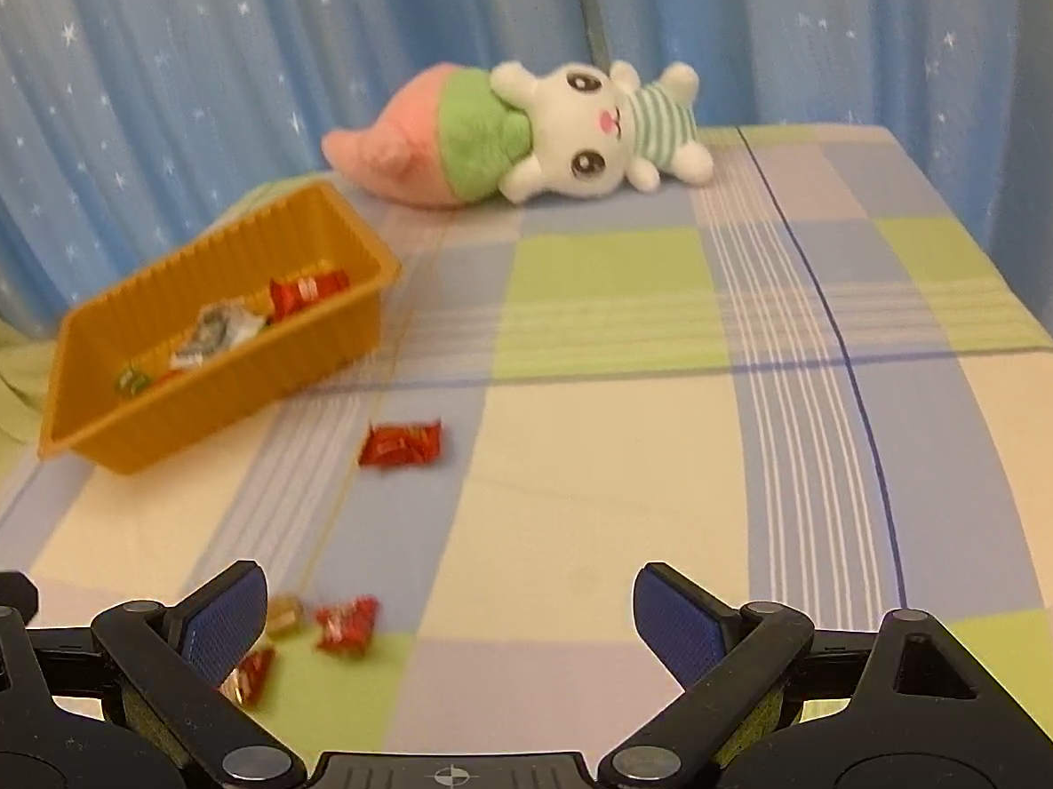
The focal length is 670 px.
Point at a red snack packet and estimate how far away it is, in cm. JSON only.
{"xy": [395, 444], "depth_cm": 37.3}
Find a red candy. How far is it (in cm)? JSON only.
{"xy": [346, 625], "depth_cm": 28.5}
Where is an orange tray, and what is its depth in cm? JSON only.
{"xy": [307, 232], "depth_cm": 56.3}
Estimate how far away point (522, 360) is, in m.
0.422
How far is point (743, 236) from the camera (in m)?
0.463
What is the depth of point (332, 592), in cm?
32.3
